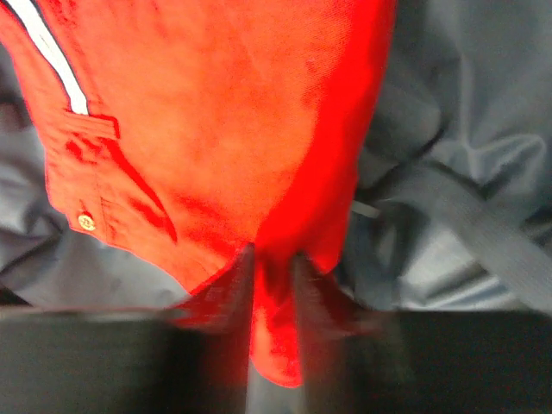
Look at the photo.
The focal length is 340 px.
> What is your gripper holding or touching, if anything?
It looks like the red cloth.
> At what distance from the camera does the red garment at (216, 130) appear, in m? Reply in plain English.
The distance from the camera to the red garment at (216, 130) is 0.174 m.
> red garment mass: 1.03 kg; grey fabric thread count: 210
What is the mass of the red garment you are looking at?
1.03 kg
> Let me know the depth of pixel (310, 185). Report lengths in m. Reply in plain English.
Judging by eye, pixel (310, 185) is 0.148 m from the camera.
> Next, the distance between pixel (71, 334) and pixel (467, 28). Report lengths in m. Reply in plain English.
The Euclidean distance from pixel (71, 334) to pixel (467, 28) measures 0.183 m.
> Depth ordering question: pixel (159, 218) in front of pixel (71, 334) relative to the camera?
no
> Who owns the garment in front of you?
I can't tell from the photo who owns it.
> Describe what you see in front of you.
A bright red piece of clothing with a white stripe and a small button lies on crumpled grey fabric. The dark, blurry fingers of my gripper reach in from the bottom of the view, over the lower part of the red cloth.
